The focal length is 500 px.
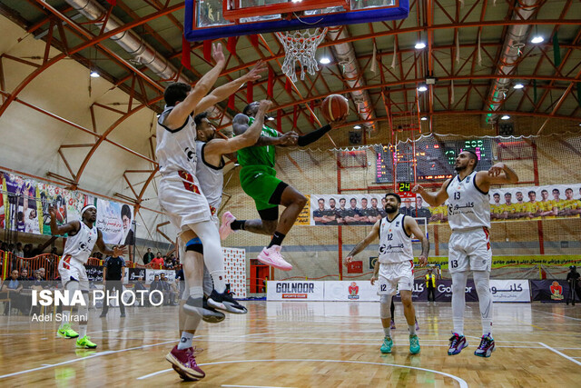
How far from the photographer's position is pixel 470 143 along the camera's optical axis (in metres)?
22.0

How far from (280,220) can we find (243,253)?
2041 centimetres

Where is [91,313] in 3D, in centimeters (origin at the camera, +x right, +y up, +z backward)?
(-573, -342, -1437)

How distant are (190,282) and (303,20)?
3361 mm

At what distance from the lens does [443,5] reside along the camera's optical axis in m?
16.8

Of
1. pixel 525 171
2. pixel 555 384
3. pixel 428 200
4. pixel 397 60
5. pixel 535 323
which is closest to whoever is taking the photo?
pixel 555 384

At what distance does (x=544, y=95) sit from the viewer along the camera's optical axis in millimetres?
22078

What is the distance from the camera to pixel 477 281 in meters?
5.44

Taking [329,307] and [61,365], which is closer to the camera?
[61,365]

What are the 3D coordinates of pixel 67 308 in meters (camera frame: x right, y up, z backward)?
(-3.23, -1.66, -7.23)

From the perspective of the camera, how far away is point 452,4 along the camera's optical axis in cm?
1675

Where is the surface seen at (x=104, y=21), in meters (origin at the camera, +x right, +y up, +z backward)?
(-4.96, 4.61, -13.35)

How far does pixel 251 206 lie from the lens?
2727 centimetres

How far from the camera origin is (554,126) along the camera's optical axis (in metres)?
25.1

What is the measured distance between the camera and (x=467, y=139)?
913 inches

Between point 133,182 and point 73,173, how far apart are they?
3789 mm

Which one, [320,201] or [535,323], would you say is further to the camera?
[320,201]

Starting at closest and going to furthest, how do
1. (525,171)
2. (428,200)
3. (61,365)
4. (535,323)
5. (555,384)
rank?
(555,384) < (61,365) < (428,200) < (535,323) < (525,171)

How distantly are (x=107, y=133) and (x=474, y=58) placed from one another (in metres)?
14.2

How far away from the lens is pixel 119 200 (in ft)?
69.2

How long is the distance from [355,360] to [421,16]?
14399 mm

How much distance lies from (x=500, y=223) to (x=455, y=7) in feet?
37.9

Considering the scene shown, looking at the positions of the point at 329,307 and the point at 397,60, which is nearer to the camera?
the point at 329,307
